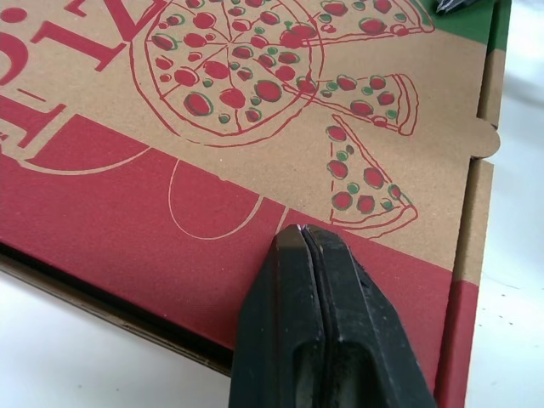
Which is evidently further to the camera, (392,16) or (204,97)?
(392,16)

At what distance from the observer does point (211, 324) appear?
85 mm

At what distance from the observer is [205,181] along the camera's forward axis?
106mm

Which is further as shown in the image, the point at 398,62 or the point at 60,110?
the point at 398,62

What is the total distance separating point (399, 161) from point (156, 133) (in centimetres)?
8.3

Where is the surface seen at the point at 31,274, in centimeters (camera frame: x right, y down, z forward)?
(-7.3, 2.0, 9.9)

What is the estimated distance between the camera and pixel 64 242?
91 millimetres

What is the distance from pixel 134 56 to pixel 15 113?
44mm

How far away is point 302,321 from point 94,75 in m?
0.112

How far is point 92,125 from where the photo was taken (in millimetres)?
109

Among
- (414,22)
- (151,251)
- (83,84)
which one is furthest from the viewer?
(414,22)

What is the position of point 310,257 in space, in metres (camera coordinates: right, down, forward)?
(0.008, 0.011, 0.074)

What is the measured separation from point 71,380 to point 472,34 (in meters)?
0.206

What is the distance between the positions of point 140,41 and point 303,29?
66mm

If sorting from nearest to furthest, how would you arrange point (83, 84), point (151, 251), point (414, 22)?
1. point (151, 251)
2. point (83, 84)
3. point (414, 22)

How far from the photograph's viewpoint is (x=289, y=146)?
115 millimetres

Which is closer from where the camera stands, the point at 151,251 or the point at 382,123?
the point at 151,251

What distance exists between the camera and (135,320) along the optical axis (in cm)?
10.0

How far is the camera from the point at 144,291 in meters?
0.088

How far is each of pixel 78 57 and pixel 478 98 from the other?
0.155m

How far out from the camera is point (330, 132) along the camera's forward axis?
0.119m

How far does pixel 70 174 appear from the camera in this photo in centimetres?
9.9

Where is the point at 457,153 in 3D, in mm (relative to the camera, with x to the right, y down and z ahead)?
(66, -19, 121)
